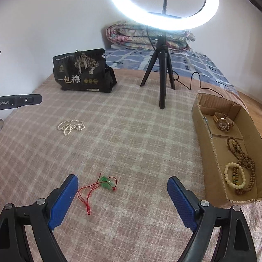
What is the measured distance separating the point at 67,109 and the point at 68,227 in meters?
0.312

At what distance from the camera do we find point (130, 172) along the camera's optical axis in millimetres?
210

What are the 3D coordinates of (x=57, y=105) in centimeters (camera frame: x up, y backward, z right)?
(8.9, -36.3, -24.1)

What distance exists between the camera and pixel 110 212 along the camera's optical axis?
0.536ft

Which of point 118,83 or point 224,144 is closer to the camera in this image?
point 224,144

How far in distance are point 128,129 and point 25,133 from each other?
30.8 cm

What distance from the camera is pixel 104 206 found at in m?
0.170

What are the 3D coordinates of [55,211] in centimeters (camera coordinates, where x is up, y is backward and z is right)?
(-5.0, -5.7, -4.7)

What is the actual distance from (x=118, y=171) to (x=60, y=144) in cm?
14.9

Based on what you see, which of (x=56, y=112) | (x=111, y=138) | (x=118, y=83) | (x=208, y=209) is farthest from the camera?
(x=118, y=83)

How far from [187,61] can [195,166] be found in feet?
2.738

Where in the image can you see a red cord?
[103, 184]

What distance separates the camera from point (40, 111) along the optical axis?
34.8 centimetres

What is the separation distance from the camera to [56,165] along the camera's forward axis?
0.716 feet

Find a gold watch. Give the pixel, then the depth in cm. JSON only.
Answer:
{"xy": [222, 121], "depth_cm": 25.3}

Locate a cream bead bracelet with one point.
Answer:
(234, 175)

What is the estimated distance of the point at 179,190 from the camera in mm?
85

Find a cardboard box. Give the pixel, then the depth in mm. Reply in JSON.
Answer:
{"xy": [203, 129], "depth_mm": 214}

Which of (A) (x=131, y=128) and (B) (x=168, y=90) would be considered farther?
(B) (x=168, y=90)

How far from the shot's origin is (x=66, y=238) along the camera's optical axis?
126 millimetres

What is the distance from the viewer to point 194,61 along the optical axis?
79.7 centimetres
